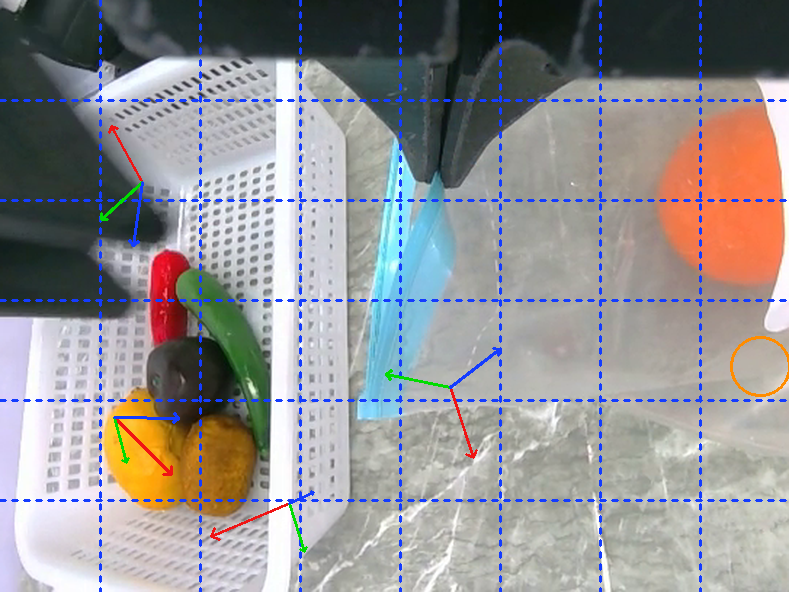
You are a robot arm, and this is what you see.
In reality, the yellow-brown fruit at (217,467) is 52 millimeters wide.
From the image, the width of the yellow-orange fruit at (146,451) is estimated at 58 millimeters.
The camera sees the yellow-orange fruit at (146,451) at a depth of 407 millimeters.
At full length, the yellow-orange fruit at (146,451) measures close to 82 millimeters.
